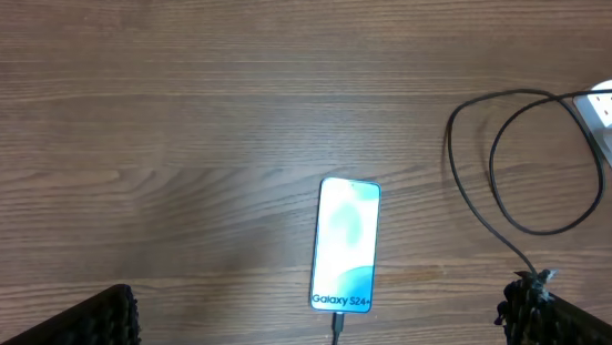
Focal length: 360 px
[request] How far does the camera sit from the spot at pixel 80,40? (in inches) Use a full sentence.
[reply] The spot at pixel 80,40 sits 16.8in from the camera.
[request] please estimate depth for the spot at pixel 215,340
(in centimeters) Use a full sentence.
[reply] The camera sees the spot at pixel 215,340 at a depth of 41.0cm.
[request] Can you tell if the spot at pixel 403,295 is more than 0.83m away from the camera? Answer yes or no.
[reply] No.
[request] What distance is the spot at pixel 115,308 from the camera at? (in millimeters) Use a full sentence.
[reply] The spot at pixel 115,308 lies at roughly 88mm from the camera.
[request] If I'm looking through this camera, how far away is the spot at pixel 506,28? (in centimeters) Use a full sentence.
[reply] The spot at pixel 506,28 appears at a camera distance of 51.8cm.
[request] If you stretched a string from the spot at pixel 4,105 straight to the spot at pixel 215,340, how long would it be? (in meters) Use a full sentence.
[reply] A straight line from the spot at pixel 4,105 to the spot at pixel 215,340 would be 0.355m long.
